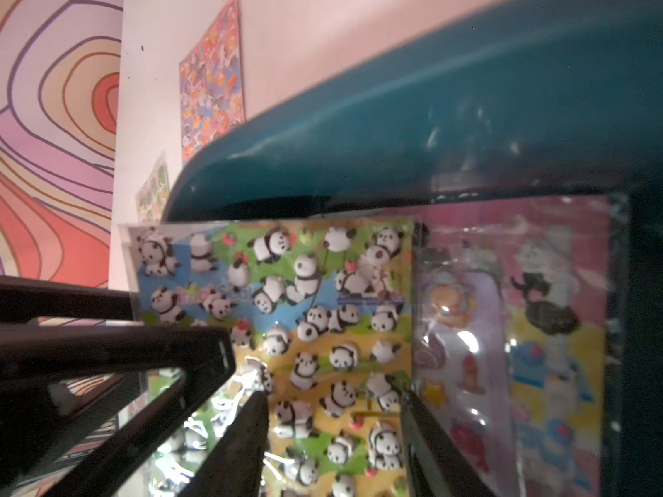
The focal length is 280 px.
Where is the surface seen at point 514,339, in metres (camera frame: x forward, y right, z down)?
(0.083, 0.055, 0.025)

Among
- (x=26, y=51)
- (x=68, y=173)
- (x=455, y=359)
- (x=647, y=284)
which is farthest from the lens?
(x=68, y=173)

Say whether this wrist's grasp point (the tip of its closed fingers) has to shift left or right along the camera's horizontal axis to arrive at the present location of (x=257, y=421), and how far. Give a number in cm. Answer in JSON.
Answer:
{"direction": "left", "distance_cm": 2.2}

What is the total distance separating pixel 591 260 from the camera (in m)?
0.073

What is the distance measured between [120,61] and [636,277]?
22.95 inches

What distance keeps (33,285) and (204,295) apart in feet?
0.206

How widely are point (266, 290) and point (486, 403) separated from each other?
8.0 cm

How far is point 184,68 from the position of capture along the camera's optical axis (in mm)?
256

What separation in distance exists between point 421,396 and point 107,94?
60.0 cm

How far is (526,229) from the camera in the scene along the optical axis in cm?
8.2

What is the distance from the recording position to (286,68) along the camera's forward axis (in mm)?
160

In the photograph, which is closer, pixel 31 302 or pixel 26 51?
pixel 31 302

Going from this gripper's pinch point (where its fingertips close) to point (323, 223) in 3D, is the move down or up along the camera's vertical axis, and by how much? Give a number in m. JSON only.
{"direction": "up", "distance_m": 0.059}

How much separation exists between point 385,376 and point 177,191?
0.098 metres

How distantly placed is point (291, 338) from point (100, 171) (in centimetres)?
55.0

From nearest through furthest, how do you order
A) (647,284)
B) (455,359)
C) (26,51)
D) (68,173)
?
(647,284), (455,359), (26,51), (68,173)

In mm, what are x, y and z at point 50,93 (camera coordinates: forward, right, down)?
(406, -412, -213)

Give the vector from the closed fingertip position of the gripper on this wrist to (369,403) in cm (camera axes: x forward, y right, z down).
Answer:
(0.4, 1.3, 0.1)

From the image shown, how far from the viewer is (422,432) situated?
7.5cm

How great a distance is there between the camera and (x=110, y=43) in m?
0.438

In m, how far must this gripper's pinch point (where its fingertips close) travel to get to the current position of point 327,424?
0.012

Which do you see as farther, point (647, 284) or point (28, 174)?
point (28, 174)

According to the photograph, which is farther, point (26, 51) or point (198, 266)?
point (26, 51)

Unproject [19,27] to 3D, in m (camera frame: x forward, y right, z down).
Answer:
(0.370, -0.418, -0.277)

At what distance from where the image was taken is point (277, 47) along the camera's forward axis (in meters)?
0.166

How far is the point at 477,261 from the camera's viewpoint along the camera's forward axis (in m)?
0.089

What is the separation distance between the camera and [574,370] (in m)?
0.075
